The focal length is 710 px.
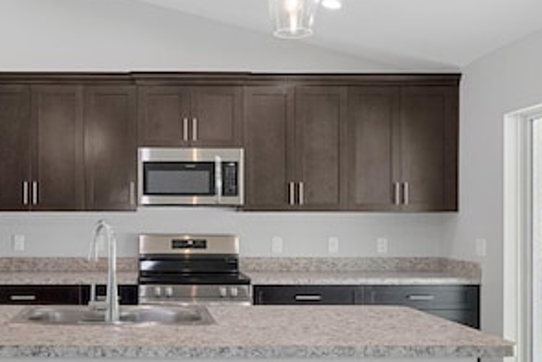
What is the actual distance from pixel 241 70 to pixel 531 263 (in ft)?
7.76

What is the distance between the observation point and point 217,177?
5067mm

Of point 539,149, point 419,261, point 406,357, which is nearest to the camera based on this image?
point 406,357

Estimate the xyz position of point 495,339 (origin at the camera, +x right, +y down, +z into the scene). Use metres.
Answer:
(0.73, 0.53, 2.52)

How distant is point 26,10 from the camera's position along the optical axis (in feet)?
17.1

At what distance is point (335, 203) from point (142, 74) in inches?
65.8

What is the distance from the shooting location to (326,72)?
5.37m

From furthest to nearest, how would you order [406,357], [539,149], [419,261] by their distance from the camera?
1. [419,261]
2. [539,149]
3. [406,357]

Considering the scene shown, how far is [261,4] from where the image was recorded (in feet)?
15.6

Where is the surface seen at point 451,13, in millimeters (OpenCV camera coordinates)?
(994, -944, 4303)

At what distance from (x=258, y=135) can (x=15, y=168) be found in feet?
5.79

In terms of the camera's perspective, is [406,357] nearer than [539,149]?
Yes

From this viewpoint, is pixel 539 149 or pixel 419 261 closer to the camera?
pixel 539 149

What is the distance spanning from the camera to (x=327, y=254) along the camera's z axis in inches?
219

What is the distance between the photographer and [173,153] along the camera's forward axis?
5.04 meters

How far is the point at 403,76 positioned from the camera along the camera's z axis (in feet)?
17.6

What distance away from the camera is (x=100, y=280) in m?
4.69

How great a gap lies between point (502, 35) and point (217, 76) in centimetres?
184

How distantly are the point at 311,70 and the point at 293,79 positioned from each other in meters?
0.28

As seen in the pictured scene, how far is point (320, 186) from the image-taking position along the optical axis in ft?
17.3

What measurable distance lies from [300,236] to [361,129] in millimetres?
916

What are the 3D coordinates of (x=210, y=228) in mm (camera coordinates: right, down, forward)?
(-468, 366, 5432)

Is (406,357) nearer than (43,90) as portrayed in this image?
Yes
